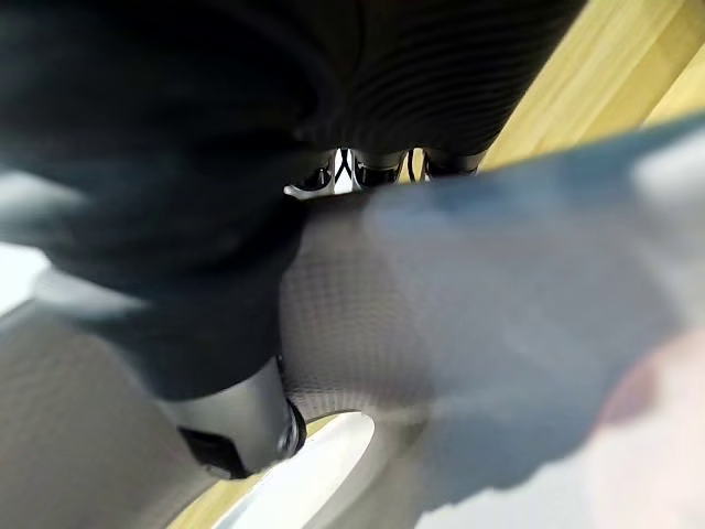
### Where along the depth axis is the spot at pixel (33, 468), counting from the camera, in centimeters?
6.3 centimeters

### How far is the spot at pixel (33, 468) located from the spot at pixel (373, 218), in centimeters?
8.4 centimeters

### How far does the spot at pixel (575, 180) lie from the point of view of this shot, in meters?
0.068 meters

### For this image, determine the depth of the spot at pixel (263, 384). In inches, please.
2.9 inches

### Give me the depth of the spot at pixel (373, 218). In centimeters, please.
7.3 centimeters

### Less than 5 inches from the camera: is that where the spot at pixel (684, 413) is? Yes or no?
yes

